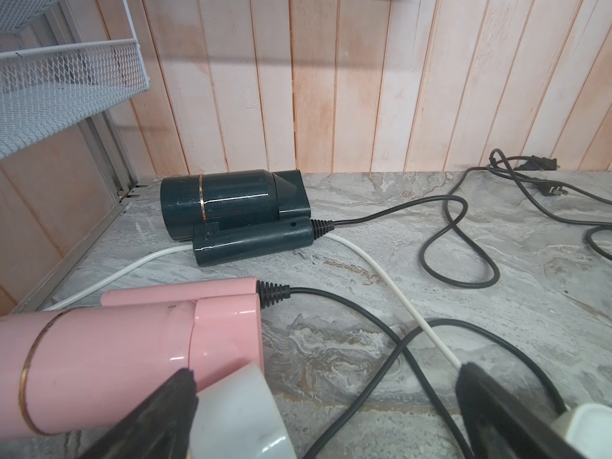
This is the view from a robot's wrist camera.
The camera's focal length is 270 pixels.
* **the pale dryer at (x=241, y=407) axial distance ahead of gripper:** 0.5 inches
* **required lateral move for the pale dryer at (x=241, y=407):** Left
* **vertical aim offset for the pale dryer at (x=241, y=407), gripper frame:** Down 1.5 inches
